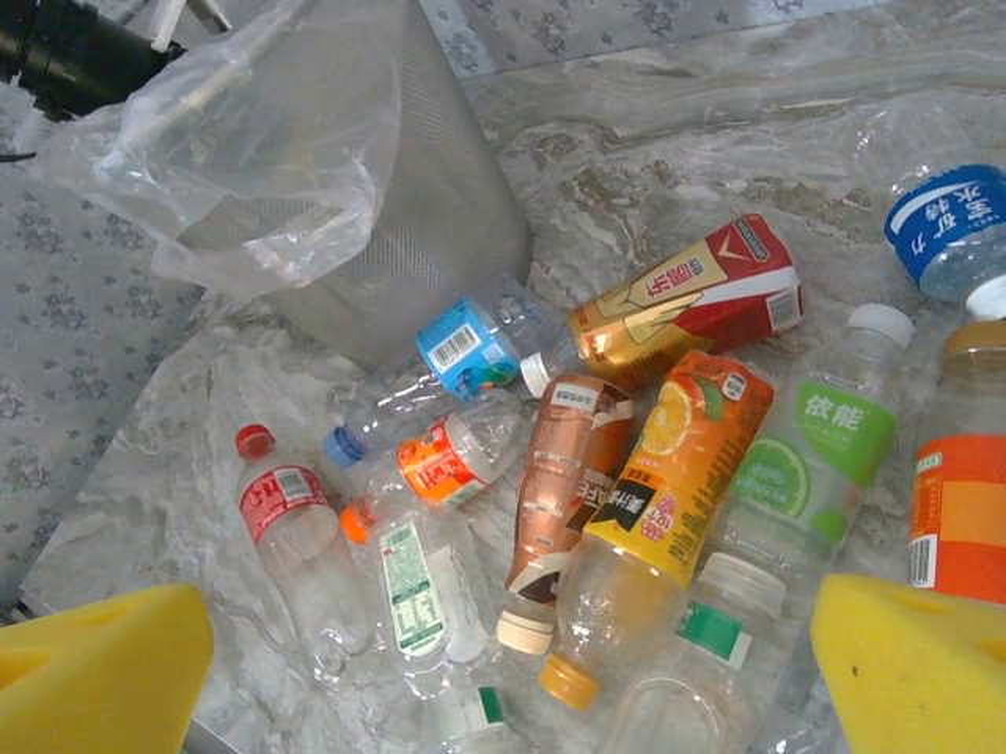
(1) in camera coordinates (x forward, y right, z down), what is the position of the white-and-green label? use centimetres.
Solution: (36.0, -5.2, 12.5)
(2) From the gripper camera's point of view, where exactly is the dark-blue-label bottle? Please answer with x, y, z in centimetres using the axes x forward, y right, z down.
Solution: (32.3, 23.8, -8.4)
